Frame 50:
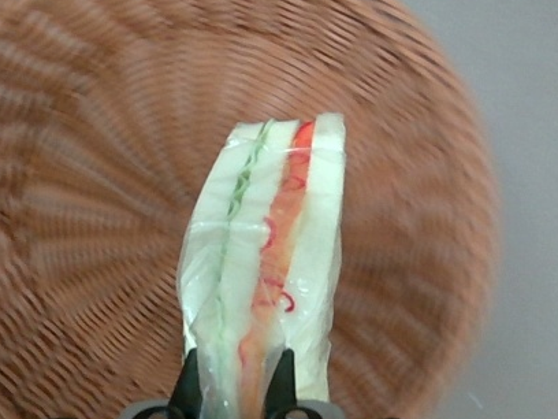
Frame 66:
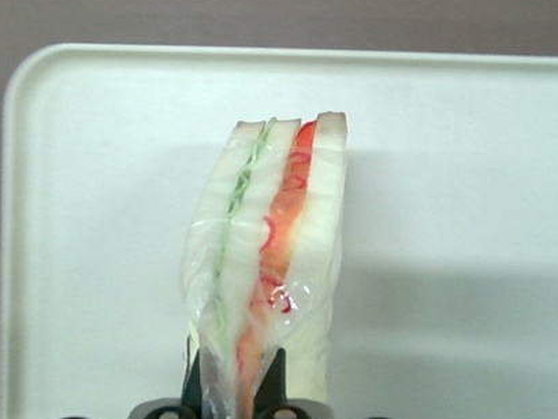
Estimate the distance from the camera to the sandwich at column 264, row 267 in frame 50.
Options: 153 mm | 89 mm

153 mm

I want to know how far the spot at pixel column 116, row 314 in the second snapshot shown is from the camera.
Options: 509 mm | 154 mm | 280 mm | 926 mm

280 mm

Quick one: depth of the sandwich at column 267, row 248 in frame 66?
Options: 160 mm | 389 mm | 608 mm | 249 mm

160 mm

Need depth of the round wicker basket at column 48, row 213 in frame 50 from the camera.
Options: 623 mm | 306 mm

306 mm

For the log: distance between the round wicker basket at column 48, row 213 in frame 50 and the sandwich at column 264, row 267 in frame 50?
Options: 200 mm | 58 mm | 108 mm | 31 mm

200 mm

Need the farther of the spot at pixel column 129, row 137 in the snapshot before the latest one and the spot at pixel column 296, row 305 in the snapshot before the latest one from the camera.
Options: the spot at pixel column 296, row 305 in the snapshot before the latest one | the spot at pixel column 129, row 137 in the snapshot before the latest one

the spot at pixel column 129, row 137 in the snapshot before the latest one

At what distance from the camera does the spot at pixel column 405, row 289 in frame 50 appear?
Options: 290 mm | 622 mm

290 mm

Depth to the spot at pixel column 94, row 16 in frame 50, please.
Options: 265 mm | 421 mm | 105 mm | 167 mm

265 mm

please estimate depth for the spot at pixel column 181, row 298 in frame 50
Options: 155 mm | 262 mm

155 mm

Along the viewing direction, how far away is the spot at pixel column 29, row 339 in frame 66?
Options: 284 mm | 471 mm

284 mm

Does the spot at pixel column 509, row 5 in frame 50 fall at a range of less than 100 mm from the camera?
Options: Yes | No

No

